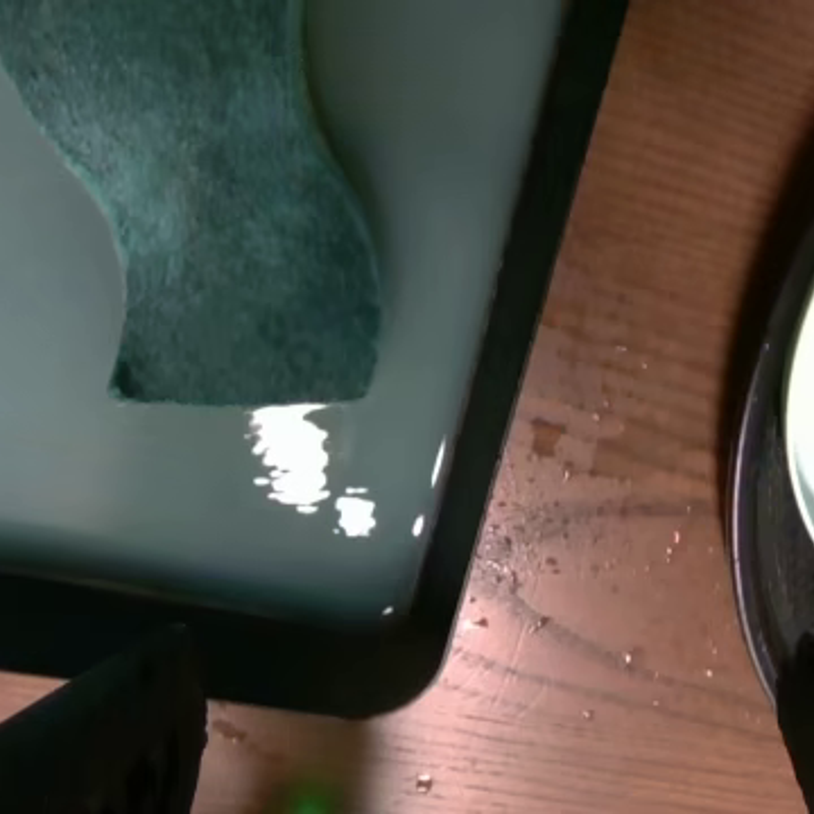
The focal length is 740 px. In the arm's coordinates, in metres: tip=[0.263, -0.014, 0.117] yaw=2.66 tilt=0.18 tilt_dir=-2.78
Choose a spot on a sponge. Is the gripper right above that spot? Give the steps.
Sponge: at (206, 204)
Spot straight below the gripper: (441, 390)
Error right in the picture ≈ -0.055 m
Error up in the picture ≈ 0.054 m
Picture right, in the arm's axes = (cos(yaw), sin(yaw)) = (cos(2.66), sin(2.66)) = (-0.886, 0.463)
Picture up, in the arm's axes = (-sin(yaw), cos(yaw)) = (-0.463, -0.886)
Move = error right × picture right + error up × picture up = -0.055 × (-0.886, 0.463) + 0.054 × (-0.463, -0.886) = (0.024, -0.073) m
Target = tip + move = (0.263, -0.014) + (0.024, -0.073) = (0.287, -0.087) m
Length of the move = √(0.024² + (-0.073)²) = 0.077 m
Lined up (within 0.02 m)? 0.077 ≥ 0.02, so no
